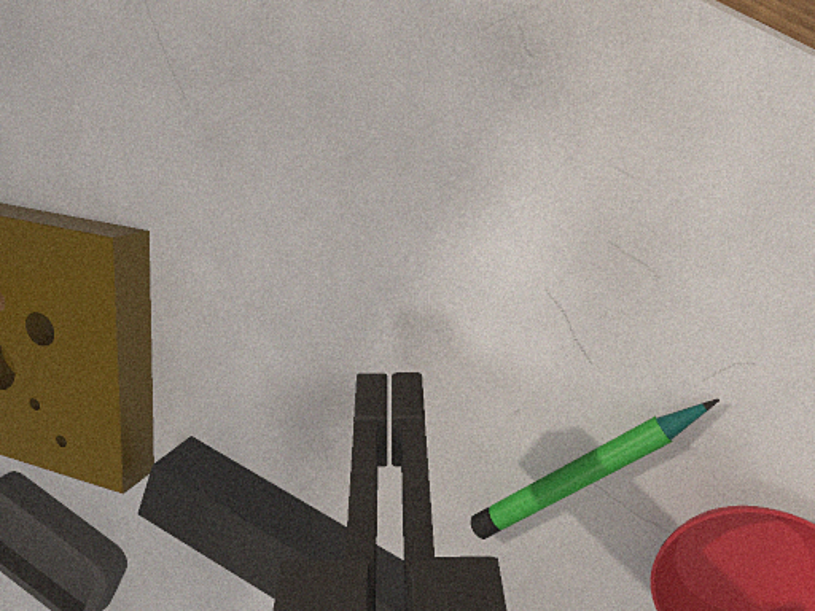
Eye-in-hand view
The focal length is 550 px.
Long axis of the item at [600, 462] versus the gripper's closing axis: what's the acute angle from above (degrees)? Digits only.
40

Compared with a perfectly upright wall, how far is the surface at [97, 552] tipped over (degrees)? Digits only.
1

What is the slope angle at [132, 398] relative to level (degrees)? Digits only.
90

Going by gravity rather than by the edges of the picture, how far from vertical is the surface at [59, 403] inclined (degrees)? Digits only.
90

